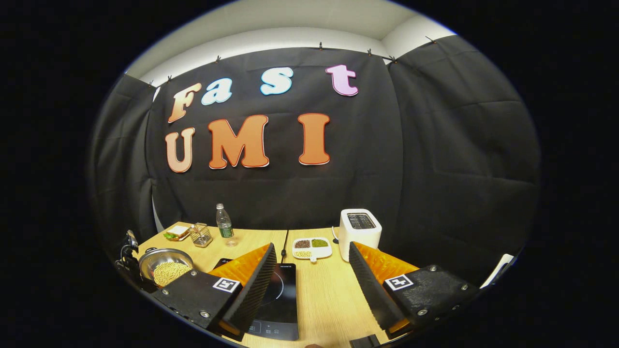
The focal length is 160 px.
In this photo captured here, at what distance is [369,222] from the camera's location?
17.75 inches

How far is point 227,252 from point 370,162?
33.45 inches

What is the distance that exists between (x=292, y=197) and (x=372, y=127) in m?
0.61

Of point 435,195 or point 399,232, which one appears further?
point 399,232

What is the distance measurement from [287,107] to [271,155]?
0.30 m

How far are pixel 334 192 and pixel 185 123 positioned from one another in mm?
1009

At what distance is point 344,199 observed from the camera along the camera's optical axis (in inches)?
31.43

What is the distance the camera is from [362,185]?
797 mm

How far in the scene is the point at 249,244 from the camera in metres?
0.57

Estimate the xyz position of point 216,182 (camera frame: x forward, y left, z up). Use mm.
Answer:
(725, 512, -30)

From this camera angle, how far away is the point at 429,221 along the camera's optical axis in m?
0.60

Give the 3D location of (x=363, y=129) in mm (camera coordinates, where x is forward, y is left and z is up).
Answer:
(761, -285, 296)

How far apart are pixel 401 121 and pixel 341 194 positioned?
640mm

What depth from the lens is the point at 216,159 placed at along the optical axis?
0.71 metres

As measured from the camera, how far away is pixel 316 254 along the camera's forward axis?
0.49 m

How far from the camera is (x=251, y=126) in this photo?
27.84 inches

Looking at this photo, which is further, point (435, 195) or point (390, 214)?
point (390, 214)

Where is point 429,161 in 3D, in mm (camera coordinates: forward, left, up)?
(625, -621, 97)

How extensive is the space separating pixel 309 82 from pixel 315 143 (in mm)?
412

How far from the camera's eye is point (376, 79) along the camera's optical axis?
727mm
